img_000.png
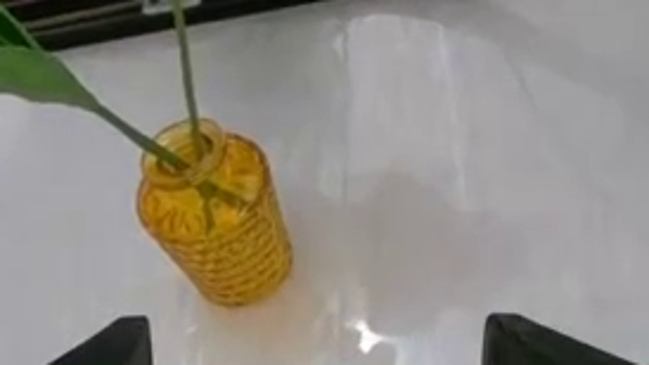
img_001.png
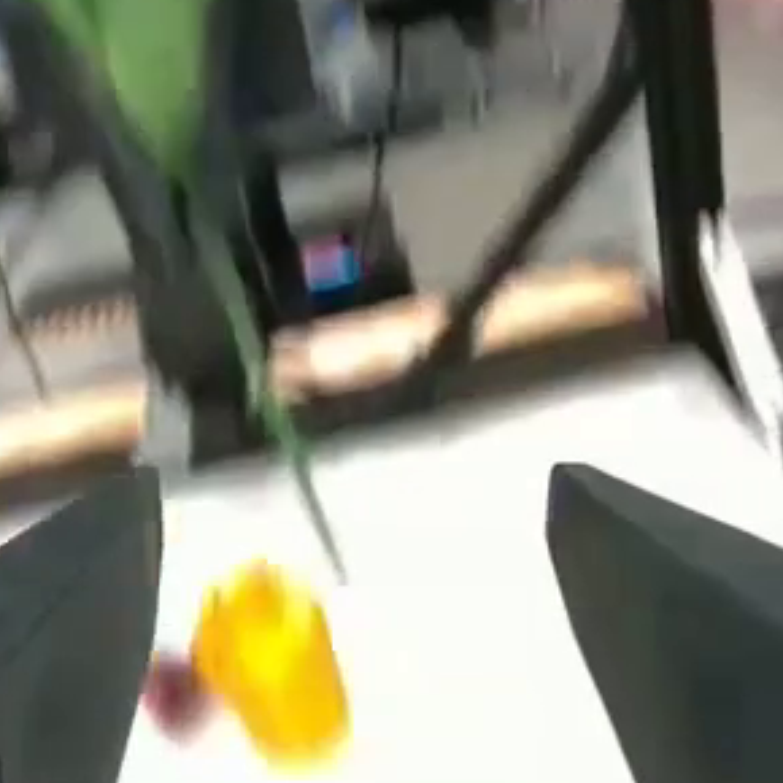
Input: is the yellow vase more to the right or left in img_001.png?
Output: Left
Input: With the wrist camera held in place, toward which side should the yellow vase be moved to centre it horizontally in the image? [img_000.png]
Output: Right
